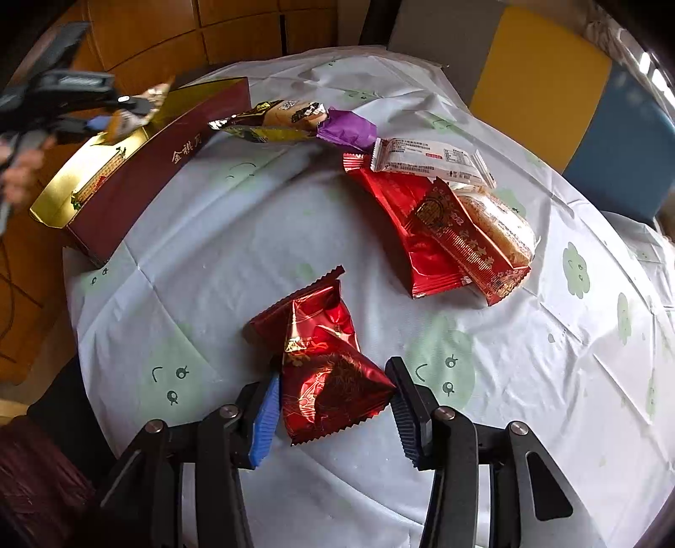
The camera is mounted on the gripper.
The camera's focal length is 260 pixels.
Is the spot at (176, 308) at less than 110 mm from the camera? True or false?
False
How far do you reckon the spot at (163, 288) is from the spot at (330, 180)? (in mm)
143 mm
So how far away from us is the spot at (330, 180) in this picture? (in mm)
184 mm
Measure how far the spot at (492, 359) and the spot at (176, 308) are from each other. (in mm)
191 mm
How far would I have to move to get from the spot at (234, 338) to the spot at (204, 341) in a straight line? (in mm)
18 mm
How far off is the spot at (233, 442) from whoever took this picture? (in mm)
67 mm
For this image, determine the depth of the spot at (204, 341). (in mm)
127 mm
How far away does the spot at (492, 359) sit from the point where this was shot? (in mm)
129 mm
